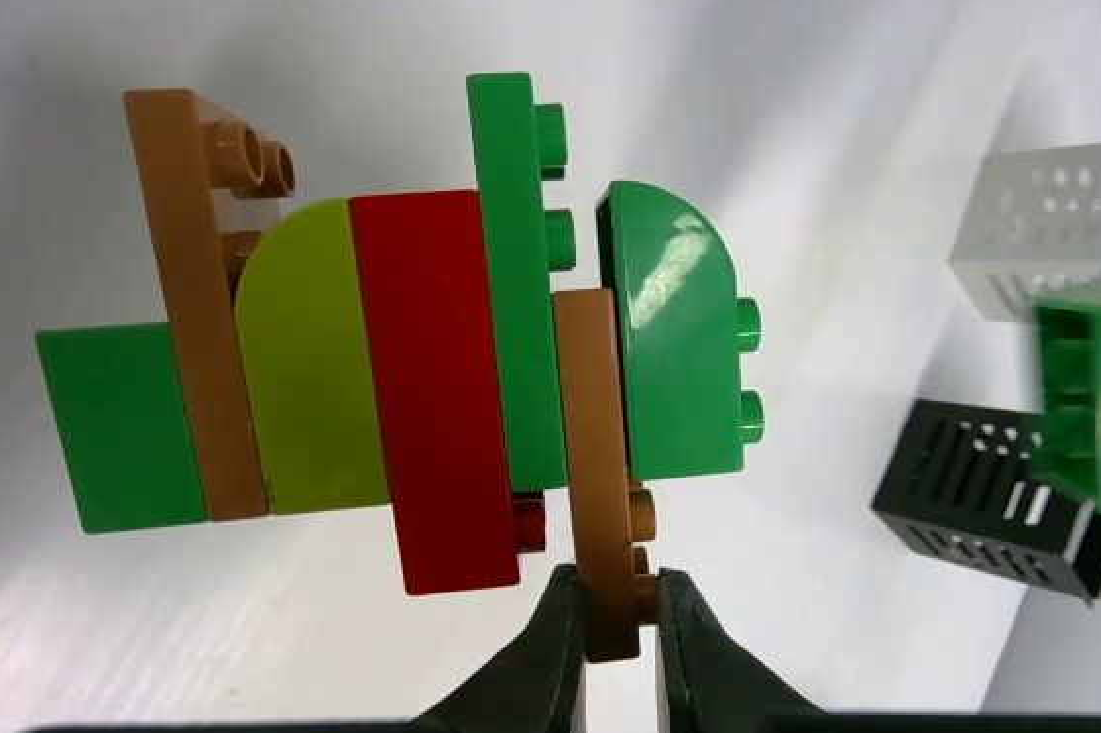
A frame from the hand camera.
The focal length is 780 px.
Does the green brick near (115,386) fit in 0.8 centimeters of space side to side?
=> no
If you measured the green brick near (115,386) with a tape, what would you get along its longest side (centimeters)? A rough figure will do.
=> ~3 centimeters
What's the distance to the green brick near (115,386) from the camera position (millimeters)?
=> ~116 millimeters
